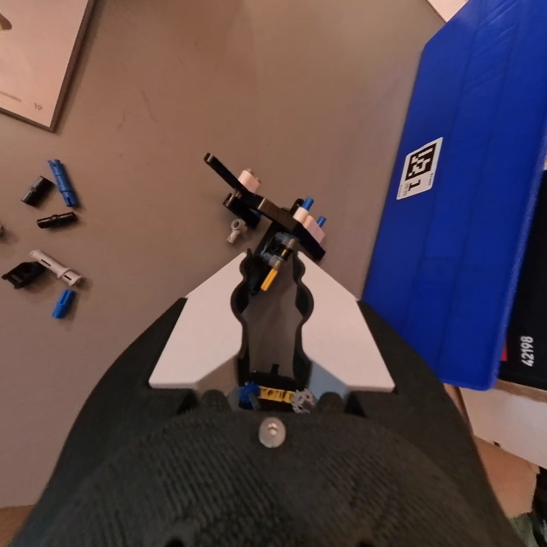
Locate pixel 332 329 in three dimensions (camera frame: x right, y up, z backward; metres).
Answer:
(0.021, -0.019, -0.080)

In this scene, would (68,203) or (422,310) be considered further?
(422,310)

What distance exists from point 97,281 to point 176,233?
0.052 metres

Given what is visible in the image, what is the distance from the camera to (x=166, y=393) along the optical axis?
61 millimetres

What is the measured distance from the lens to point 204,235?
0.153 m

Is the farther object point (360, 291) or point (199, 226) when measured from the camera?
point (360, 291)

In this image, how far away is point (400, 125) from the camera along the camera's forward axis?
20.7 centimetres

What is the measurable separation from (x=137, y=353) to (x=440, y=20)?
0.361 meters

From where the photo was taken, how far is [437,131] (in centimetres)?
17.0

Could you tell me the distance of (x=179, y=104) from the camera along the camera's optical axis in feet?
0.466

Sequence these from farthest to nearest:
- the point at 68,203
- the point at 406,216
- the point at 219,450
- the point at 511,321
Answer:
the point at 406,216
the point at 511,321
the point at 68,203
the point at 219,450

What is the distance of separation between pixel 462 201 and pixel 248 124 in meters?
0.145

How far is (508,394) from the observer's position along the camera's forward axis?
5.44 inches

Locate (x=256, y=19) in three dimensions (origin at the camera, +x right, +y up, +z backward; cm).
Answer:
(-1.1, 17.2, -15.5)

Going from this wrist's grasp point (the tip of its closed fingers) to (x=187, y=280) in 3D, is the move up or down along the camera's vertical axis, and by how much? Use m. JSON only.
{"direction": "down", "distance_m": 0.019}

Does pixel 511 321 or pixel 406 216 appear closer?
pixel 511 321

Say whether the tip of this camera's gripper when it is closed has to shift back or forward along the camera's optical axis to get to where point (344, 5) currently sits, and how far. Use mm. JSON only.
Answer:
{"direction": "forward", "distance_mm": 26}

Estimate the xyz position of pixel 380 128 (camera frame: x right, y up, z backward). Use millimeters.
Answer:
(93, 127, -200)

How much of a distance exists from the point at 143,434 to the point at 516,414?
0.200m

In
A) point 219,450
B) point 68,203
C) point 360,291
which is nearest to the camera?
point 219,450

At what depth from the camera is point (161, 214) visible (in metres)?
0.142

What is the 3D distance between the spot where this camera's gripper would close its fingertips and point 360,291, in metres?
0.097

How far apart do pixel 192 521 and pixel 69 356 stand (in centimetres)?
13.7

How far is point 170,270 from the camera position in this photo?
0.146 meters

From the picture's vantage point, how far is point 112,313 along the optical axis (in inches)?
5.36

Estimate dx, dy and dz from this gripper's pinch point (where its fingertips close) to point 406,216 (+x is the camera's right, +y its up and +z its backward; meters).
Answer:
(0.104, 0.030, -0.025)
